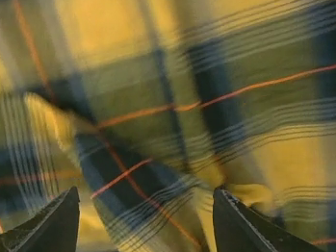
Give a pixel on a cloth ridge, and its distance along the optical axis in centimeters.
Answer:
(143,197), 23.9 centimeters

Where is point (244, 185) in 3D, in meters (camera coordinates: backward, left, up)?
(-0.262, -0.053, -0.042)

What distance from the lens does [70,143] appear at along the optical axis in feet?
0.811

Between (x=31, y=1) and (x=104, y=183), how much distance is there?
12.7cm

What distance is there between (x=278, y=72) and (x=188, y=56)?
5.8 centimetres

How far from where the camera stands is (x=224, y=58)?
0.787ft

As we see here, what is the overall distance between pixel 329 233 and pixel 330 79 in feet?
0.374

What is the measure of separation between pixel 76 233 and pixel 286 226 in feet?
0.603

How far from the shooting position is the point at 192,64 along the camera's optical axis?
240mm

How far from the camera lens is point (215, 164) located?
0.259 meters

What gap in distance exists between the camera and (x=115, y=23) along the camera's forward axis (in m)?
0.246

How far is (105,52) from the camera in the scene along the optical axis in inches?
9.91

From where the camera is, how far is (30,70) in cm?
25.5

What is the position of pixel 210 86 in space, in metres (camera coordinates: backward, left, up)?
(-0.244, -0.027, 0.025)

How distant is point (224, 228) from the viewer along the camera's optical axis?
0.414 ft
